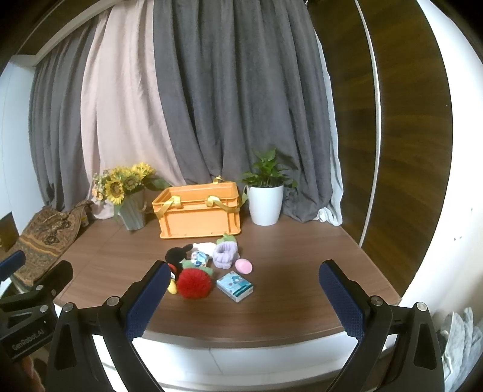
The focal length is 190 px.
The straight-line distance between the pink egg-shaped sponge located at <242, 264> and the potted green plant located at <265, 184> is 0.334 meters.
The true width of the orange bin is 0.292 meters.
Seen from the camera, the potted green plant located at <265, 184> lies at a depth of 0.683 meters.
Measured from the camera, the pink egg-shaped sponge is 0.455 meters away.
